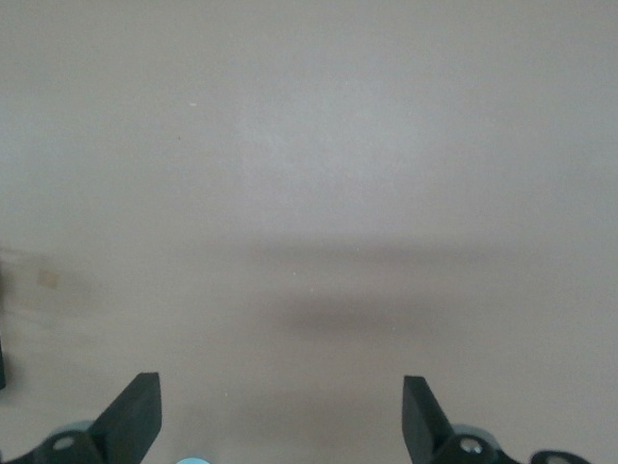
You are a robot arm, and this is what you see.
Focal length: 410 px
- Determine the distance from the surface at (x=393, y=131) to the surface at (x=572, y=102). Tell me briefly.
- roughly 226 mm
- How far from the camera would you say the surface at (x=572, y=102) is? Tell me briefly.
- Approximately 509 mm.
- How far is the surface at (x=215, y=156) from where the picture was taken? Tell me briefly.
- About 549 mm.
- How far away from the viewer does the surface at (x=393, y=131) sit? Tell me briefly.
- The camera is 529 mm from the surface at (x=393, y=131).
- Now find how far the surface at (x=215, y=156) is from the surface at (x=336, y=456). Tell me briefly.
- I'd say 453 mm.
